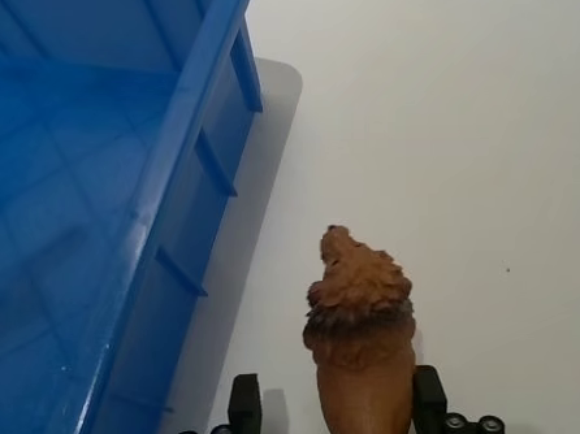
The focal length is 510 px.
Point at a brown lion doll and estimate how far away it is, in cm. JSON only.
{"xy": [358, 331], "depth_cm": 15.3}
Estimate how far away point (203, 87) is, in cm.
16.5
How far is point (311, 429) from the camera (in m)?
0.19
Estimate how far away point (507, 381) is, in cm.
19.2
